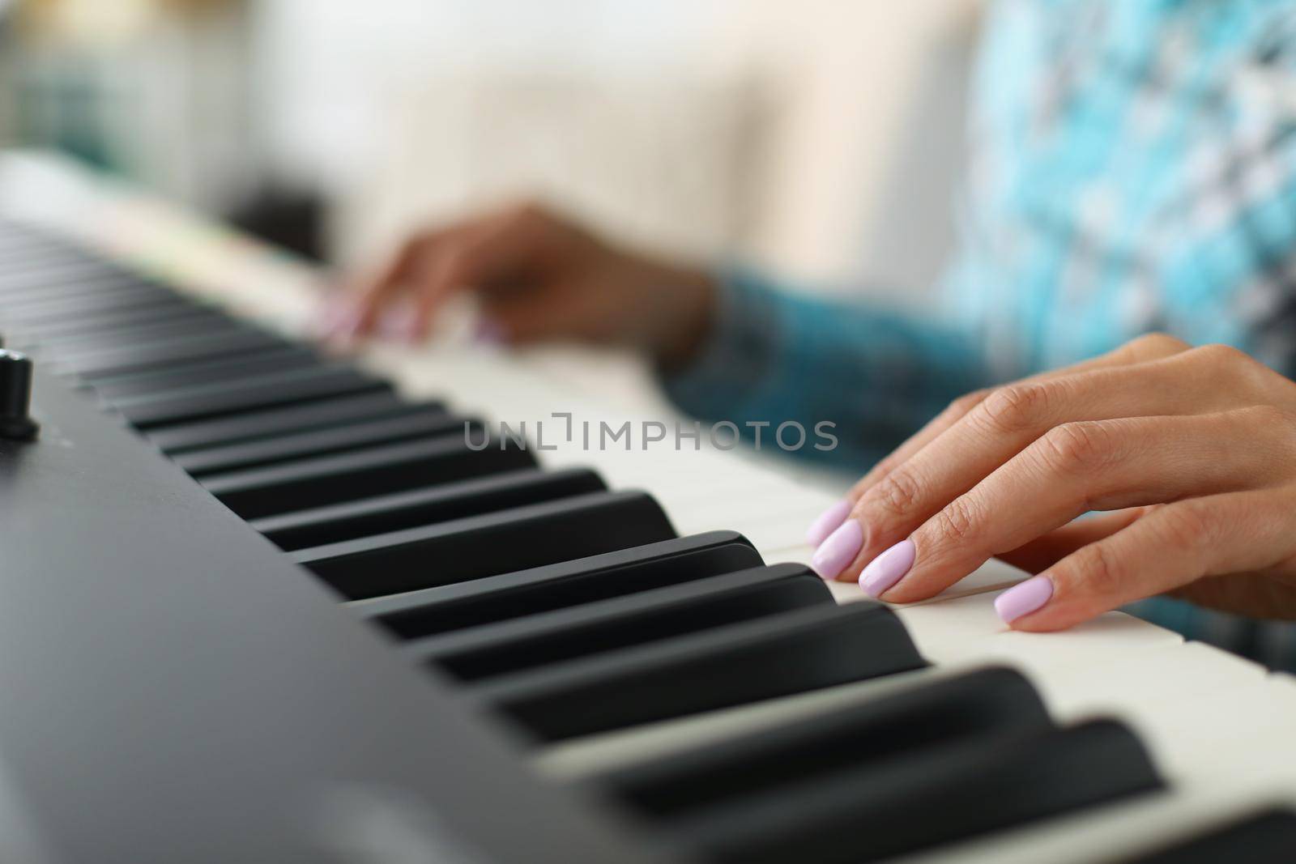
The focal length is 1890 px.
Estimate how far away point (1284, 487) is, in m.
0.411
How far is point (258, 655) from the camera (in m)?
0.351
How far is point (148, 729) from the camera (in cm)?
33.2
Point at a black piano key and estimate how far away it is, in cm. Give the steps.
Pixel: (704, 673)
Edges: (483, 704), (906, 634)
Size in the image = √((906 − 483)² + (704 − 634)²) = 429 px
Real size ≈ 8.0 cm
Distance from the camera = focal length × real size / size in the image = 1890 × 8.0 / 429 = 35.2 cm
